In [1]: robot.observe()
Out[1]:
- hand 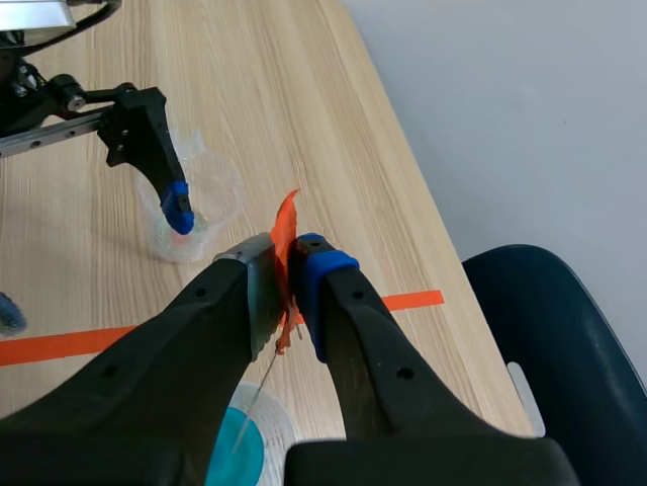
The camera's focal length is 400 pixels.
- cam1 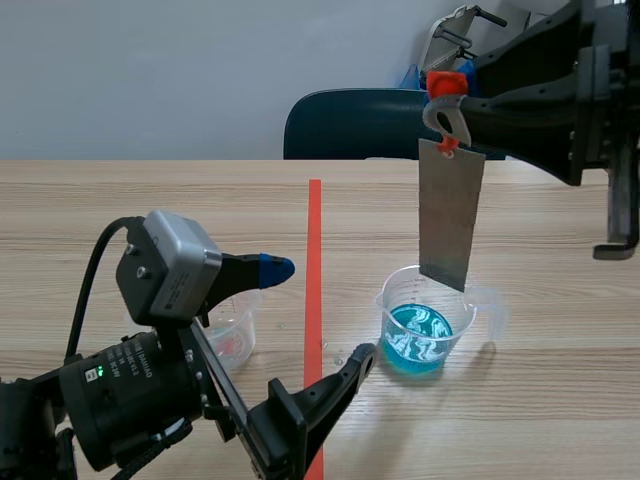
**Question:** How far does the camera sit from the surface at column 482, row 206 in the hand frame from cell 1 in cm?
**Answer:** 106 cm

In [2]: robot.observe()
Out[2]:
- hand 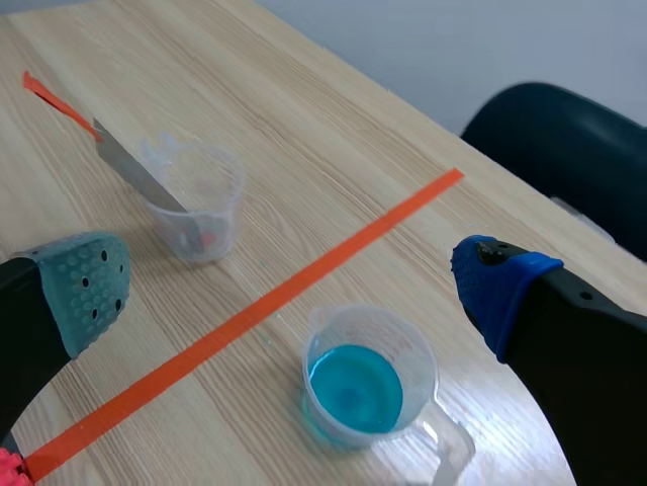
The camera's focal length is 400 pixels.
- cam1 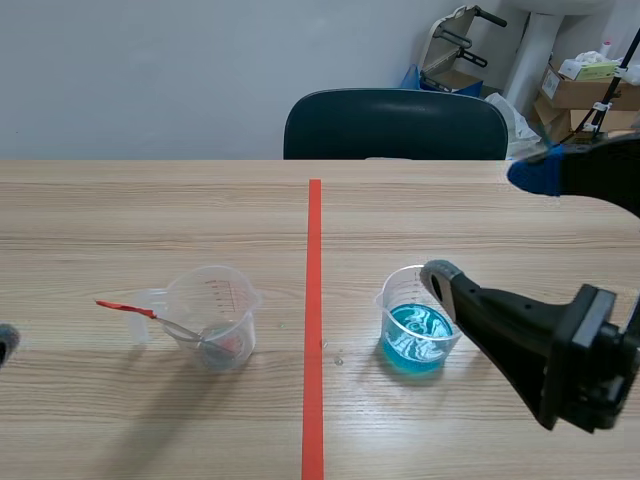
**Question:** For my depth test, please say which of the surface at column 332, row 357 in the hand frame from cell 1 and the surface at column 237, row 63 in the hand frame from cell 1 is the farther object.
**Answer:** the surface at column 237, row 63 in the hand frame from cell 1

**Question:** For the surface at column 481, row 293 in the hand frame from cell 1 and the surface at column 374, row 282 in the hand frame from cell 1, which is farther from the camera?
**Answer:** the surface at column 481, row 293 in the hand frame from cell 1

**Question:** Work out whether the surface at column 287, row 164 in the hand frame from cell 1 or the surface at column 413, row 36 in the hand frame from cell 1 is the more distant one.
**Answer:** the surface at column 413, row 36 in the hand frame from cell 1

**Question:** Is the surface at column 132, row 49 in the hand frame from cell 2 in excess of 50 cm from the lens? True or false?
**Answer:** true

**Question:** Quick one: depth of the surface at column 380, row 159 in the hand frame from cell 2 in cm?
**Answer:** 52 cm

